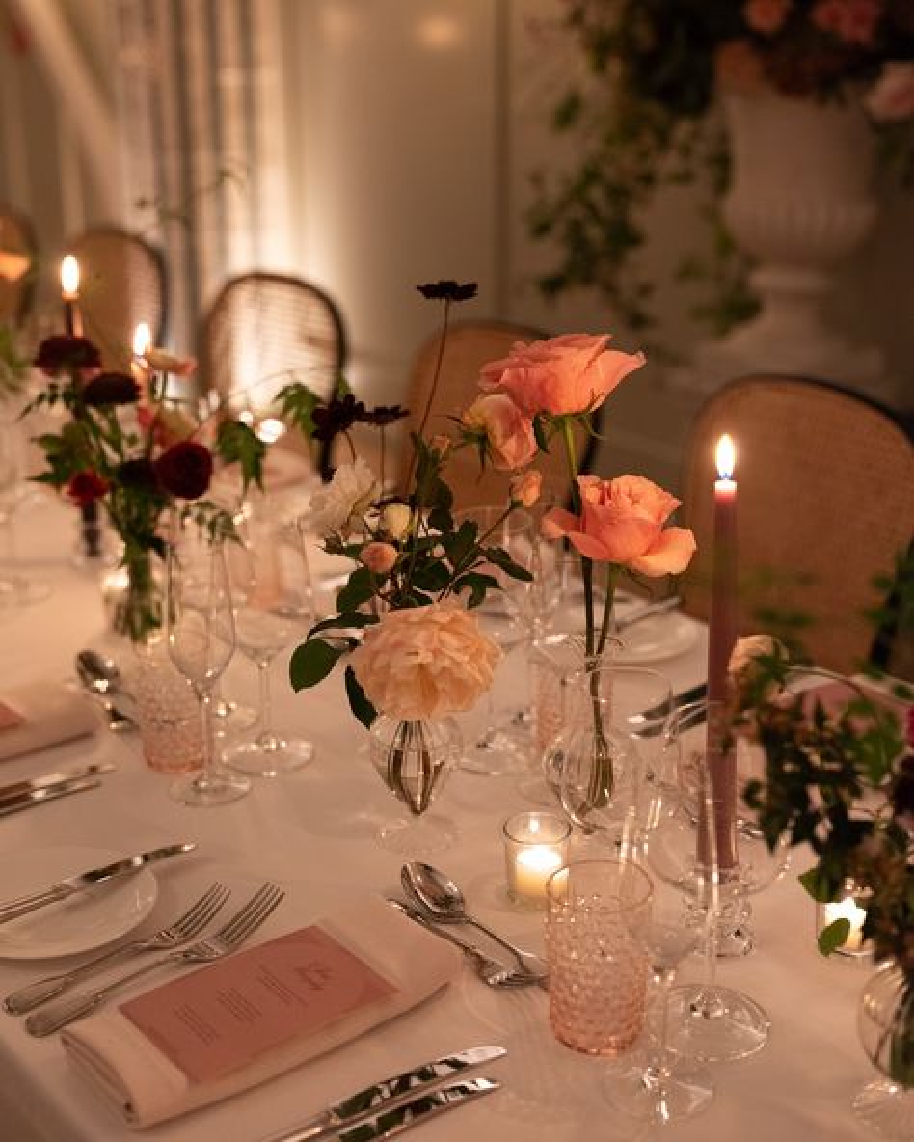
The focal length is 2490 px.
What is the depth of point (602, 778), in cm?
161.5
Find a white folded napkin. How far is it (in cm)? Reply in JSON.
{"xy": [178, 1092], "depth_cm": 141.3}
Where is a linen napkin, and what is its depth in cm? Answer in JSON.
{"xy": [251, 1011], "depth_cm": 147.8}
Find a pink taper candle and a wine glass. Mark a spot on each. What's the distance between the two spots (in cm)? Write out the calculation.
Pink taper candle: at (724, 652), depth ≈ 154.2 cm
Wine glass: at (714, 888), depth ≈ 145.1 cm
Difference across the image ≈ 13.5 cm
Depth difference = 154.2 − 145.1 = 9.1 cm
Total distance = √(difference across the image² + depth difference²) = √(13.5² + 9.1²) = 16.3 cm
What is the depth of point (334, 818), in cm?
175.4
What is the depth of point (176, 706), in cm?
183.3
